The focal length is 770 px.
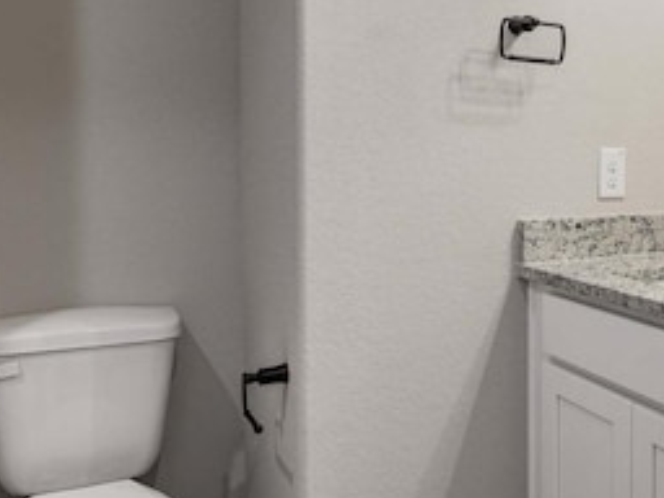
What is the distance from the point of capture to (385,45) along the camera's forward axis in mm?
1609

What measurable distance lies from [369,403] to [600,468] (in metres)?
0.49

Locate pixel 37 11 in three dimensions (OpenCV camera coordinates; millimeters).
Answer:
(-703, -594, 2039)

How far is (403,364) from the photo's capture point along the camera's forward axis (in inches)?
68.1

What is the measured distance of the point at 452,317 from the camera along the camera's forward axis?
175cm

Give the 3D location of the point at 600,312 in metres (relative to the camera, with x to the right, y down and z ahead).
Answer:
(0.53, 0.13, 1.50)

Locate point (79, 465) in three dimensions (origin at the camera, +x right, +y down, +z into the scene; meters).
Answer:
(-0.55, 0.48, 2.04)

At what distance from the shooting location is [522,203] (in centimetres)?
175

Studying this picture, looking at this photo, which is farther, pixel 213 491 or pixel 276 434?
pixel 213 491

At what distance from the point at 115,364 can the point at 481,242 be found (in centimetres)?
91

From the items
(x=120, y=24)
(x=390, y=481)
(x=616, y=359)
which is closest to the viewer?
(x=616, y=359)

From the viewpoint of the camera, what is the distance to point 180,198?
7.21ft

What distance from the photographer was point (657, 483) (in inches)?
54.1

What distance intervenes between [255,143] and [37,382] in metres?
0.71

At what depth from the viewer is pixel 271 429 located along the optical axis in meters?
2.01

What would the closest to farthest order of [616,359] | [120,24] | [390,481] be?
[616,359] < [390,481] < [120,24]

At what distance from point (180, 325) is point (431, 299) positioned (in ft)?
2.39

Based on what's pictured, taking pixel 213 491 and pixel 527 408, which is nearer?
pixel 527 408

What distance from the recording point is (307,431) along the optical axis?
5.55 ft

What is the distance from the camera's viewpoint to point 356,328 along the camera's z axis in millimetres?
1681

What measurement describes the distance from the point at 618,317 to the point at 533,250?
34 cm

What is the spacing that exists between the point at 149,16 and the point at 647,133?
132cm

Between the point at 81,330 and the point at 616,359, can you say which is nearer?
the point at 616,359
